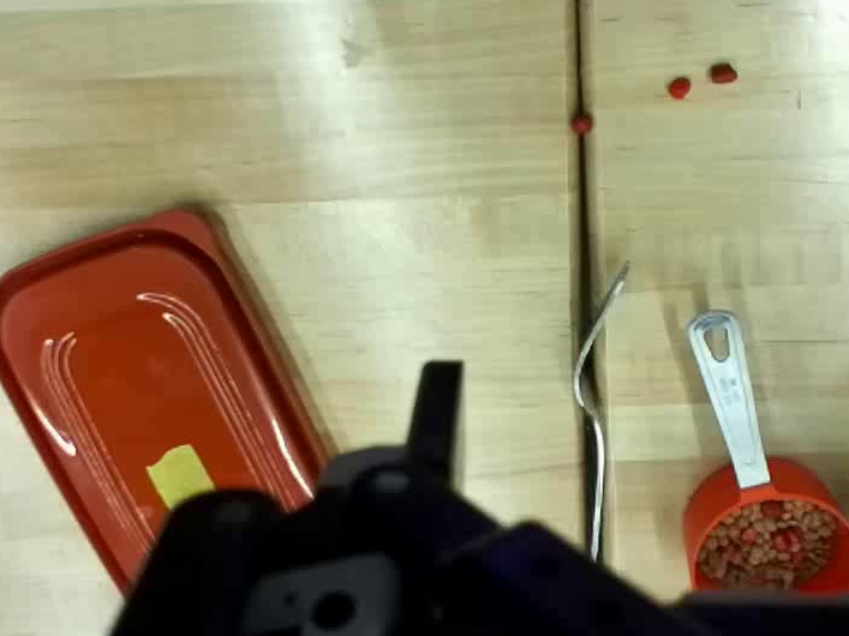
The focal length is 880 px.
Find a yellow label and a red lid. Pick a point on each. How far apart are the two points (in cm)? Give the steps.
Yellow label: pixel (178, 477), depth ≈ 38.6 cm
Red lid: pixel (124, 339), depth ≈ 36.9 cm
Gap in the image plane ≈ 6.3 cm
Depth gap = 38.6 − 36.9 = 1.7 cm
Distance = √(gap in the image plane² + depth gap²) = √(6.3² + 1.7²) = 6.5 cm
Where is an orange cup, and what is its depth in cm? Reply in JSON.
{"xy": [717, 498], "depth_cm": 37.8}
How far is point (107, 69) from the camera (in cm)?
34.7
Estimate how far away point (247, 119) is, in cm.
35.2
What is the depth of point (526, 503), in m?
0.404
